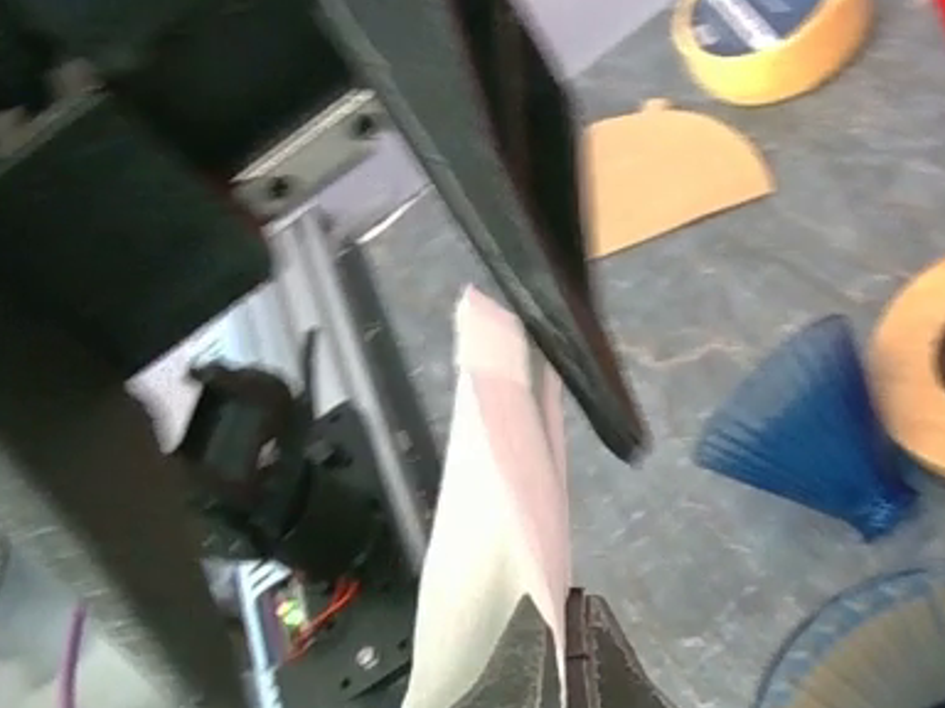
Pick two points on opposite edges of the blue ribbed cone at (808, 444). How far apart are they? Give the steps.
True size ≈ 6.8 cm
Edges: (729, 476), (877, 417)
Size in pixels = √((877 - 729)² + (476 - 417)²) = 159 px
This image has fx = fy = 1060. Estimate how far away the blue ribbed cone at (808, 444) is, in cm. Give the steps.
Distance from the camera = focal length × true size / size in pixels = 1060 × 6.8 / 159 = 45.3 cm
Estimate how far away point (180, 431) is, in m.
0.504
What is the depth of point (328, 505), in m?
0.585
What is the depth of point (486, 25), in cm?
16.6
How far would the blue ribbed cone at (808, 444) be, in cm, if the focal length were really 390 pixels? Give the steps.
Distance from the camera = focal length × true size / size in pixels = 390 × 6.8 / 159 = 16.7 cm
